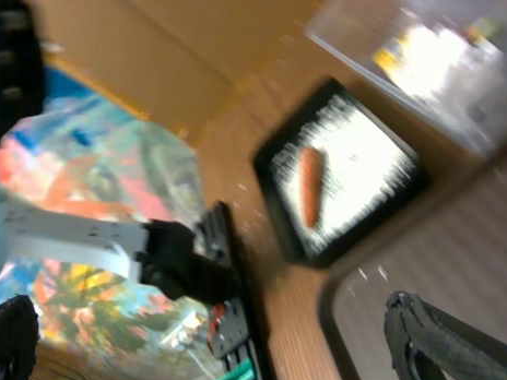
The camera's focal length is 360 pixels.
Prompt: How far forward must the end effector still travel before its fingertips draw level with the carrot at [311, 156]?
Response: 41 centimetres ahead.

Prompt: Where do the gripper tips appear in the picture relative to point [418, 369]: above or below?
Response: In the picture, the gripper tips are above point [418, 369].

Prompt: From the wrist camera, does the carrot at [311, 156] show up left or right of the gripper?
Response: Looks like right.

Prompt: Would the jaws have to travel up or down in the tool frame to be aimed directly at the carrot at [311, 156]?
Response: The gripper should go down.

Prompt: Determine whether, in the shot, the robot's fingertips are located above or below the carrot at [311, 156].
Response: In the shot, the robot's fingertips are below the carrot at [311, 156].

